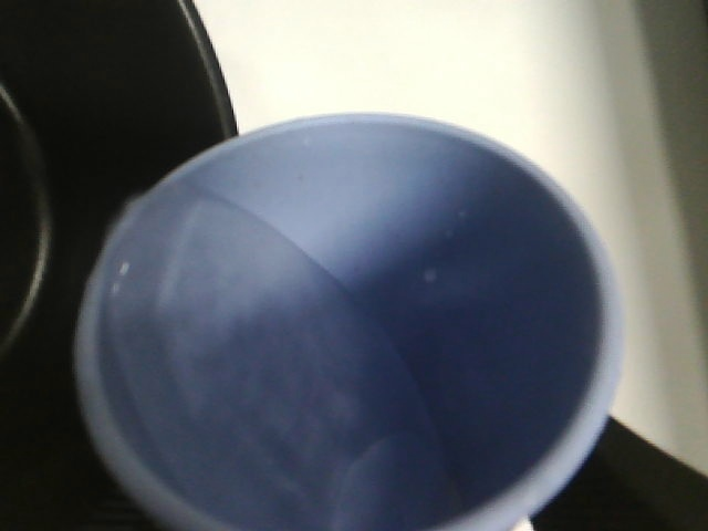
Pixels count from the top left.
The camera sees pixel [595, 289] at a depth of 9.5 cm.
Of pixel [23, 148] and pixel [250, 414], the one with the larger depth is pixel [23, 148].
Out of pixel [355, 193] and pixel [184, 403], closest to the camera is pixel [184, 403].
